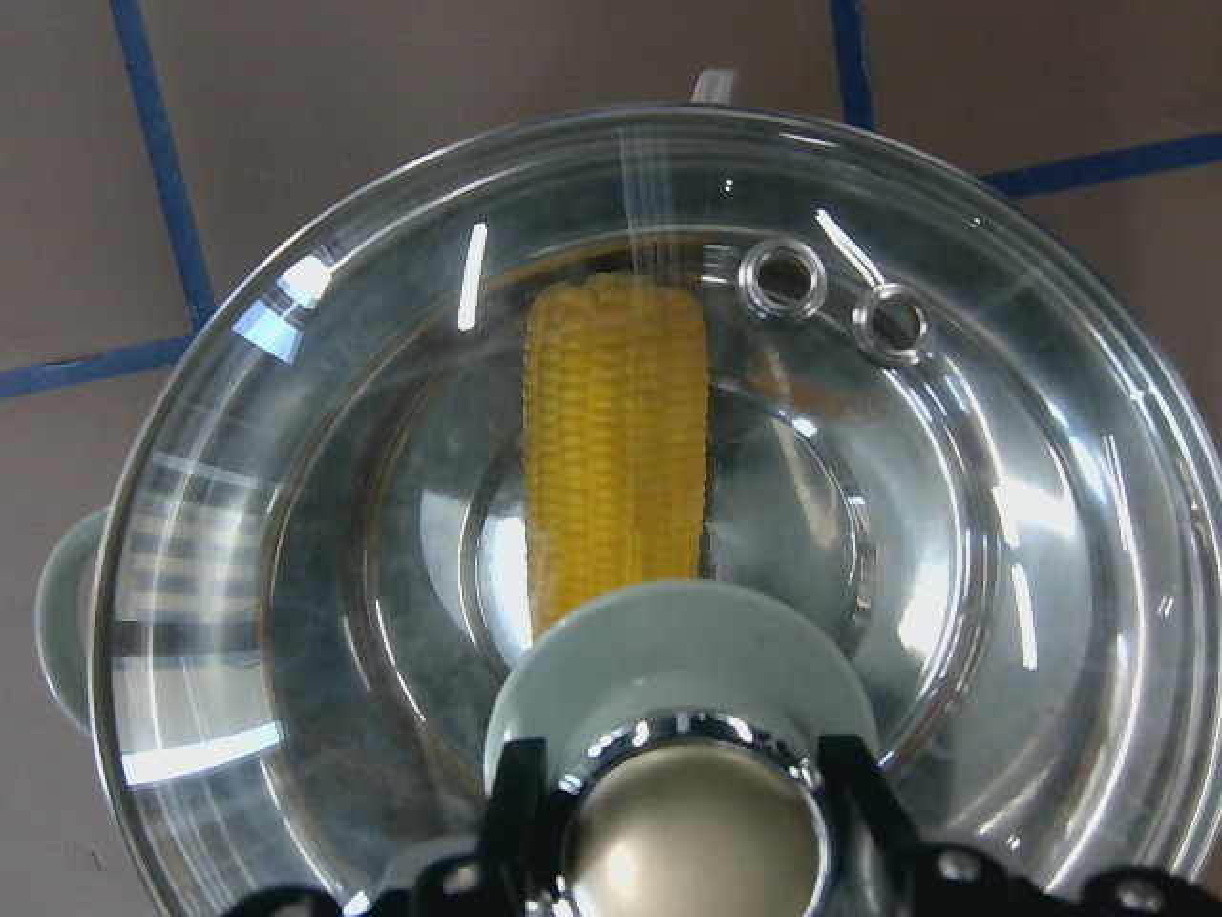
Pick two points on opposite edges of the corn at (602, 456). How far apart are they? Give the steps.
Actual span ≈ 4.9 cm
Edge pixels: (524, 456), (703, 456)
Span in pixels = 703 − 524 = 179 px
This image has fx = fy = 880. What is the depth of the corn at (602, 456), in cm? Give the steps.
Distance from the camera = focal length × actual span / span in pixels = 880 × 4.9 / 179 = 24.1 cm
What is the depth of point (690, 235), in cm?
20.8
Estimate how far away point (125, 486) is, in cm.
18.1
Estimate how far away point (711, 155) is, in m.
0.19
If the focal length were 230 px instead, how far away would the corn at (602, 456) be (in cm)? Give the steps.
Distance from the camera = focal length × actual span / span in pixels = 230 × 4.9 / 179 = 6.3 cm
